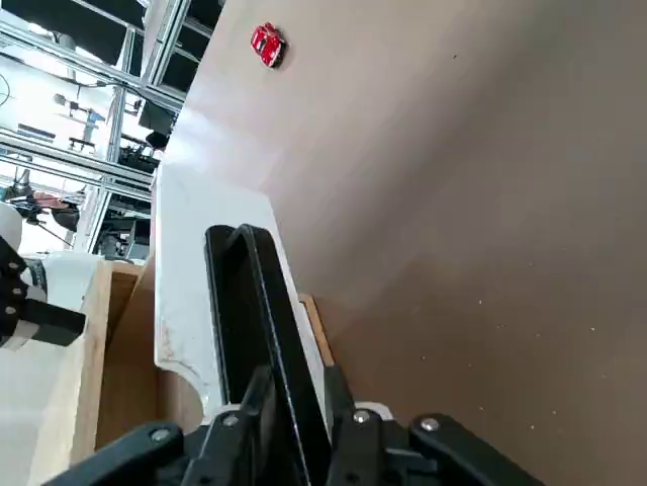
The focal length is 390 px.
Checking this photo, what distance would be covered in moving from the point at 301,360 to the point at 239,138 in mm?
642

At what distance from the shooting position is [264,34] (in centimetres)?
65.1

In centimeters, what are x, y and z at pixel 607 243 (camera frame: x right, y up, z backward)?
(15.3, 0.1, -21.0)

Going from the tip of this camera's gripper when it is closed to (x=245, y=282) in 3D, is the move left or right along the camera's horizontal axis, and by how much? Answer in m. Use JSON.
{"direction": "left", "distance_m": 0.031}

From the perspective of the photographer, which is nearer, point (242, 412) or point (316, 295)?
point (242, 412)

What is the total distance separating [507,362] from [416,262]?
10.4 centimetres

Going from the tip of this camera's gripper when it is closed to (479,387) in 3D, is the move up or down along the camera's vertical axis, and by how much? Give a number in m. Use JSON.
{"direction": "down", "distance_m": 0.037}

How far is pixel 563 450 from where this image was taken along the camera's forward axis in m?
0.205

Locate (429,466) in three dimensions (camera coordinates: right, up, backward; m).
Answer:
(0.025, -0.054, -0.094)

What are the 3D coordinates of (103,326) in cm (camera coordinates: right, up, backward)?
(-15.6, -5.8, -27.5)

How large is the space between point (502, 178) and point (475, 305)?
3.50 inches

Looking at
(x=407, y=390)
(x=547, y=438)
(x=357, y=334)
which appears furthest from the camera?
(x=357, y=334)

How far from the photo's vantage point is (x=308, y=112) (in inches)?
20.62

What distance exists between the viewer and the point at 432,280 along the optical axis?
30.0 centimetres

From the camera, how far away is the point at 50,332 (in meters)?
0.241

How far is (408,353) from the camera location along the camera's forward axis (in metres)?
0.302

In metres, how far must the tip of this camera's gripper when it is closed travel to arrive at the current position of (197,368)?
0.050

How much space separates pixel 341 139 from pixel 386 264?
17.5cm

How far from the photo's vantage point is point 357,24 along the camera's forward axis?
1.544 feet

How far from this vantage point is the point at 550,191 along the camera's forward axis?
0.240 m

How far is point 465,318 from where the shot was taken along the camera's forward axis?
26.9cm

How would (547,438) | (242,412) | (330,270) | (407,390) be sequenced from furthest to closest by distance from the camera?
(330,270) > (407,390) > (547,438) > (242,412)

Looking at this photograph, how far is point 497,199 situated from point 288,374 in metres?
0.196

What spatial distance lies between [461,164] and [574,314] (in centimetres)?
13.6

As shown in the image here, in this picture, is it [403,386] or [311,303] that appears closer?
[403,386]

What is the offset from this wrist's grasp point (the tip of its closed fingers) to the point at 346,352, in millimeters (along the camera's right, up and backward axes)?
(28, -45, -205)

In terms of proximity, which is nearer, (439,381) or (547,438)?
(547,438)
